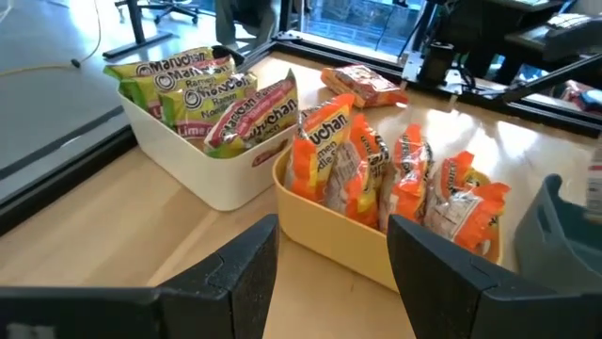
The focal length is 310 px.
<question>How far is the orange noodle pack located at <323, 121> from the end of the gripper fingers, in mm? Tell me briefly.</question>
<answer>The distance from the fingertips to the orange noodle pack located at <323, 121> is 207 millimeters.</answer>
